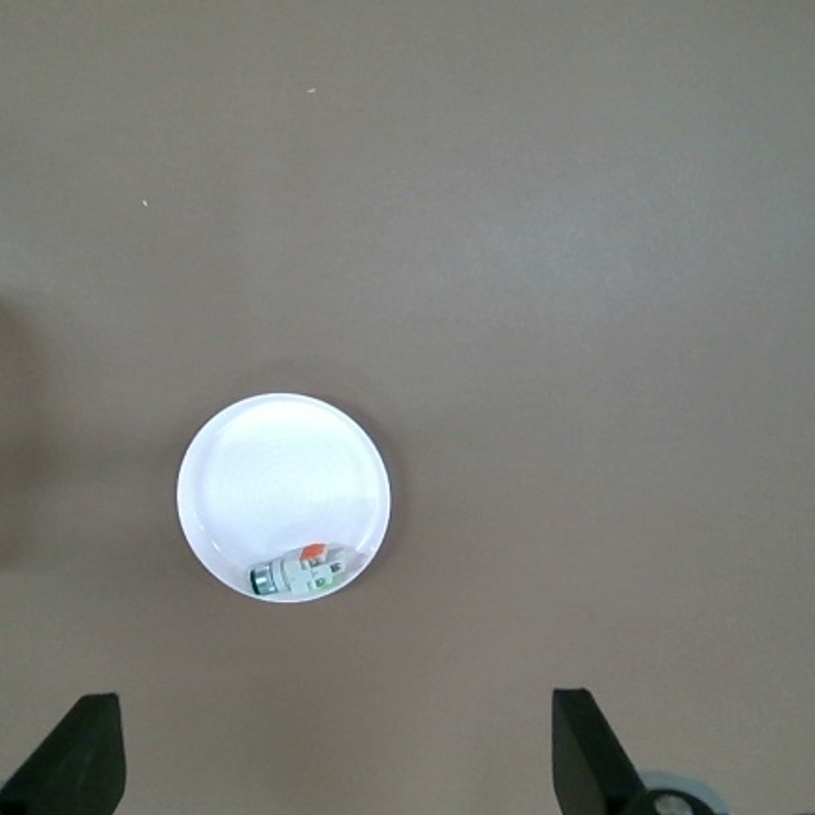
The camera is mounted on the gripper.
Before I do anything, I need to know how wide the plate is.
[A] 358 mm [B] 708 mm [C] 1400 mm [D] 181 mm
[D] 181 mm
